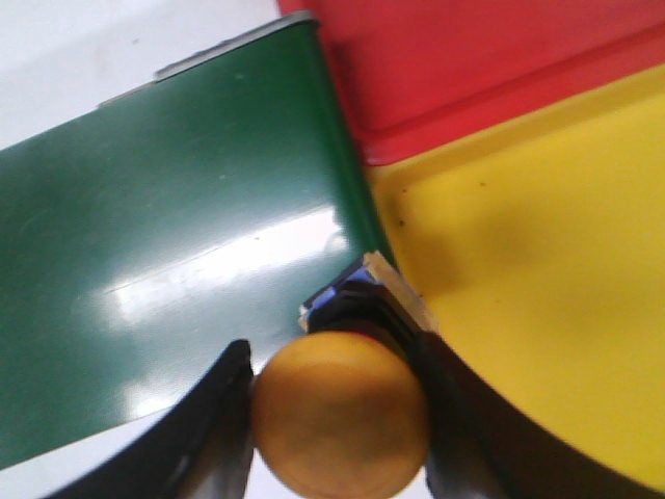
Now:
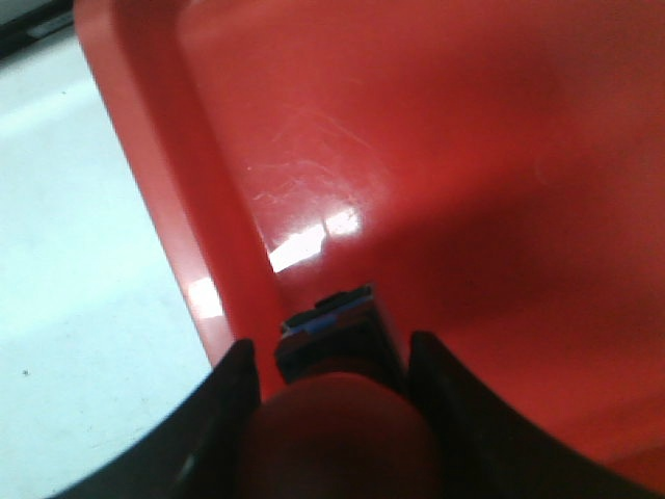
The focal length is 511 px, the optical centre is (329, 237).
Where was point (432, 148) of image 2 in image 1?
out of view
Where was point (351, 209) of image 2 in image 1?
out of view
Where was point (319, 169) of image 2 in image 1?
out of view
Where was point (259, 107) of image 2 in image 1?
out of view
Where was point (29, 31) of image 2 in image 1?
out of view
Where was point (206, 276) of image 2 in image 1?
out of view
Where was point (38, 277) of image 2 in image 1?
out of view
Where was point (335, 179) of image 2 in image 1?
out of view
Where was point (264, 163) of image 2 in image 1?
out of view
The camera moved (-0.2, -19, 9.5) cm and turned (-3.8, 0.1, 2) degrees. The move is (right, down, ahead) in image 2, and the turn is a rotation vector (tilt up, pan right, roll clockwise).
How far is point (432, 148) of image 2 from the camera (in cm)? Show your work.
Same point in image 1: out of view, so can't triangulate
Estimated depth ≈ 18.9 cm
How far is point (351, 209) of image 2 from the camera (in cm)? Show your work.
Same point in image 1: out of view, so can't triangulate
Estimated depth ≈ 19.3 cm
